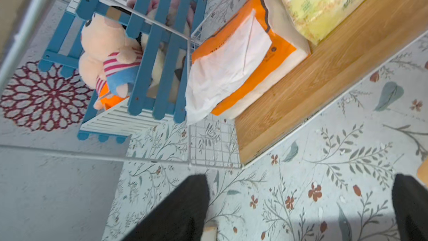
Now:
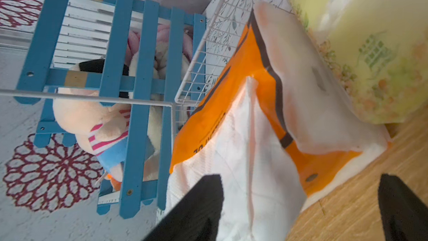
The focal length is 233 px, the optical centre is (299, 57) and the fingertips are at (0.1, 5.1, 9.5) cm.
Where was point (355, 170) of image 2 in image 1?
[292, 65]
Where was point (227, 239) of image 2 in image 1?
[229, 79]
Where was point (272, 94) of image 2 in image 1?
[264, 15]
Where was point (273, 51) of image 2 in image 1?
[266, 0]
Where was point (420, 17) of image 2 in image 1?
out of view
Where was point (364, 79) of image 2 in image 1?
[301, 16]
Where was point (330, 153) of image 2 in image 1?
[283, 39]
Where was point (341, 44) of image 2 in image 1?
[294, 3]
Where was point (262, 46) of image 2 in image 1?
out of view
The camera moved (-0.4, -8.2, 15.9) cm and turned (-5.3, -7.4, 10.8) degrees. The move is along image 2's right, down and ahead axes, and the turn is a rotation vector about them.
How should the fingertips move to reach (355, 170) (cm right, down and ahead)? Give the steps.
Match in image 1: (292, 65)
Lens distortion: small
Corrected for the turn = (292, 65) rotated by (5.3, 7.4, -10.8) degrees = (322, 42)
Shift in y = 42 - 170 = -128 px
Pixels from centre = 42 - 57 = -15 px
Depth = (focal length × move down - pixels from centre × move ahead) / shift = (233 × (-8.2) - (-15) × 15.9) / (-128) = (-1910.6 - (-238.5)) / (-128) = -1672.1 / (-128) = 13.1 cm
Right of the camera ≈ 3.1 cm
Down from the camera ≈ 5.9 cm
Offset = (right, down, depth) - fingertips = (3.1, 5.9, 13.1) - (0.1, 5.1, 9.5) = (3.0, 0.8, 3.6) cm
Would the fingertips close on that exact spot? no
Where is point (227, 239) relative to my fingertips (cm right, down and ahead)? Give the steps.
Match in image 1: (229, 79)
Lens distortion: small
Corrected for the turn = (229, 79) rotated by (5.3, 7.4, -10.8) degrees = (264, 67)
Shift in y = 67 - 239 = -172 px
Pixels from centre = 67 - 57 = 10 px
Depth = (focal length × move down - pixels from centre × move ahead) / shift = (233 × (-8.2) - 10 × 15.9) / (-172) = (-1910.6 - 159) / (-172) = -2069.6 / (-172) = 12.0 cm
Right of the camera ≈ -3.7 cm
Down from the camera ≈ 8.7 cm
Offset = (right, down, depth) - fingertips = (-3.7, 8.7, 12.0) - (0.1, 5.1, 9.5) = (-3.8, 3.6, 2.5) cm
Would the fingertips close on that exact spot? no
